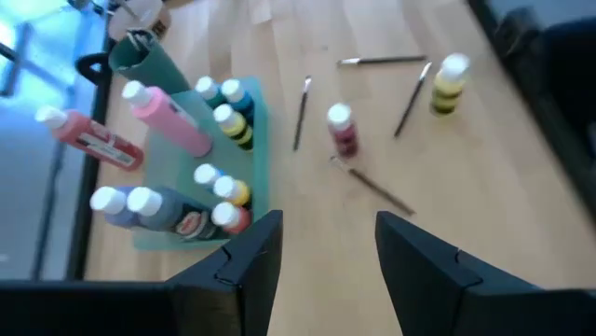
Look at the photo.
Prompt: Swiping the yellow-orange bottle near (450, 79) toward the gripper: left or right, from the camera's view?
A) left
B) right
Response: A

Prompt: Looking through the camera, which side of the yellow-orange bottle near (450, 79) does the white-capped blue bottle near (238, 98) sit on, left or right?
A) right
B) left
Response: B

